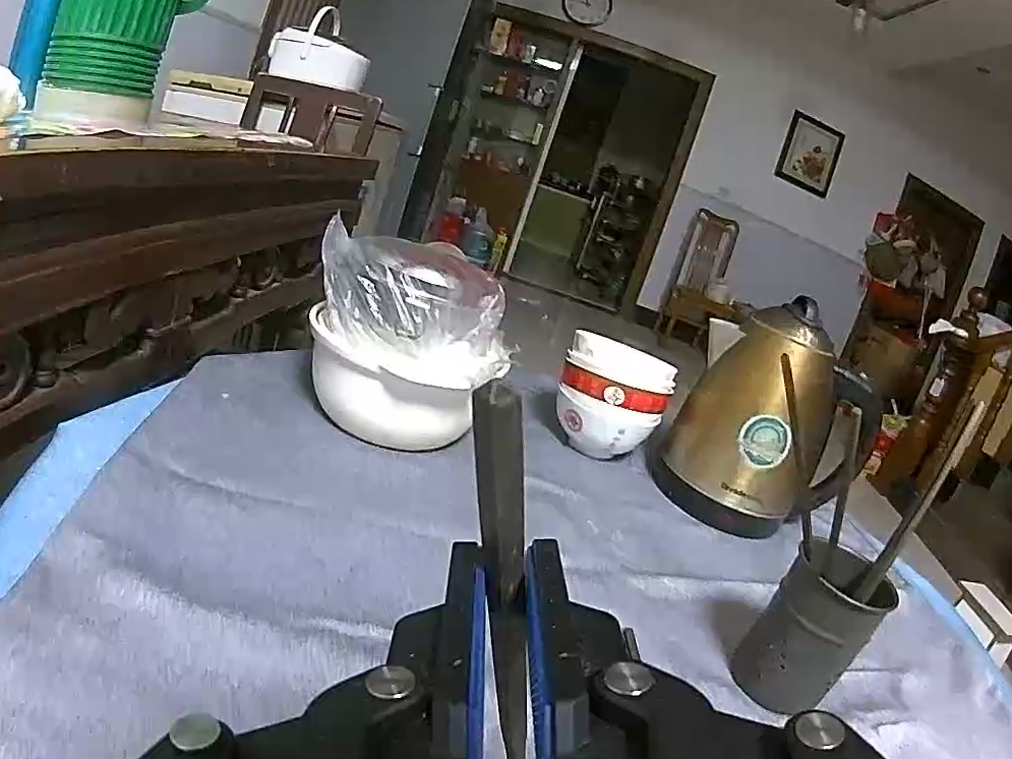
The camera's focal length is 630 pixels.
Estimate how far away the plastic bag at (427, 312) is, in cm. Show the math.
Actual size: about 14.9 cm
Endpoints: (325, 285), (500, 332)
Apparent size = sqrt((500 - 325)^2 + (332 - 285)^2) = 181 px
Distance = focal length * actual size / apparent size = 630 * 14.9 / 181 = 51.9 cm
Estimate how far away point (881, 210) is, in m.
4.236
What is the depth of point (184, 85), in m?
1.483
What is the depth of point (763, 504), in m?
0.558
